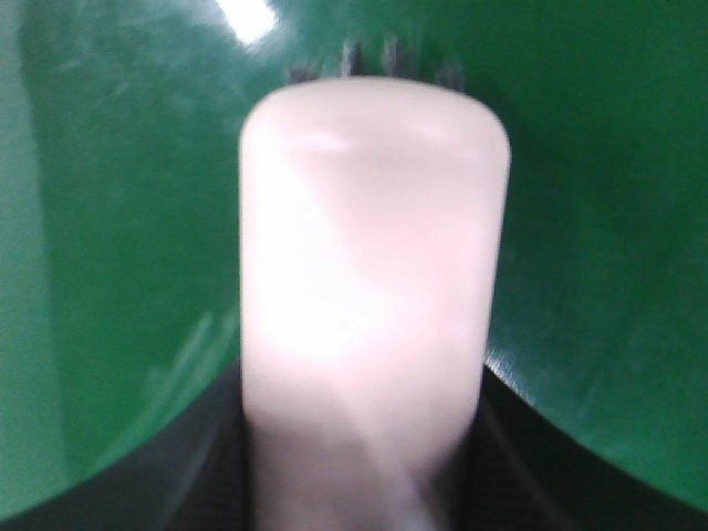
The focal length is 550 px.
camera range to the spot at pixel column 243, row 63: 14.1cm.
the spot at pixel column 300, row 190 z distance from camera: 8.1cm.
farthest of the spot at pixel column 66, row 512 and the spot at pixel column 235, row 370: The spot at pixel column 235, row 370.
